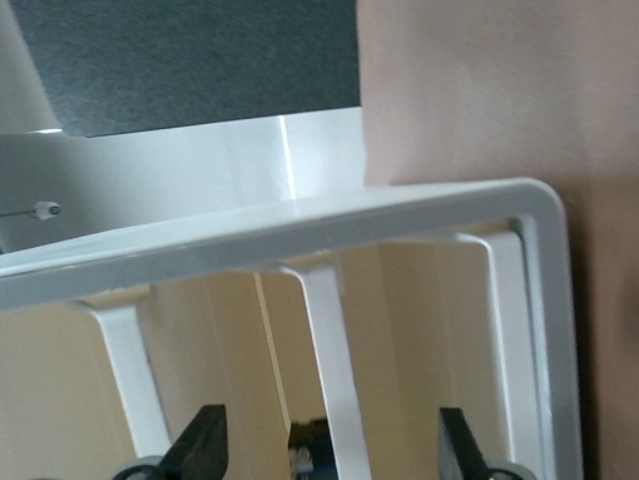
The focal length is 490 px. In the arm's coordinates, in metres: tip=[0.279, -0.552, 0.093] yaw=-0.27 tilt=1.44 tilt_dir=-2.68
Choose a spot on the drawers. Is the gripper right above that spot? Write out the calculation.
Drawers: pixel (407, 354)
Where the gripper would land: (600, 389)
Offset right in the picture ≈ -0.036 m
Offset up in the picture ≈ -0.010 m (measured in the arm's xy plane; from this camera angle, the point appears above the landing spot)
Picture right, in the arm's axes = (cos(yaw), sin(yaw)) = (cos(-0.27), sin(-0.27)) = (0.964, -0.267)
Picture up, in the arm's axes = (-sin(yaw), cos(yaw)) = (0.267, 0.964)
Move = offset right · picture right + offset up · picture up = -0.036 · (0.964, -0.267) + (-0.010) · (0.267, 0.964) = (-0.037, 0.000) m
Target = tip + move = (0.279, -0.552) + (-0.037, 0.000) = (0.242, -0.552) m
Length of the move = √((-0.037)² + 0.000²) = 0.037 m
Lined up (within 0.02 m)? 0.037 ≥ 0.02, so no
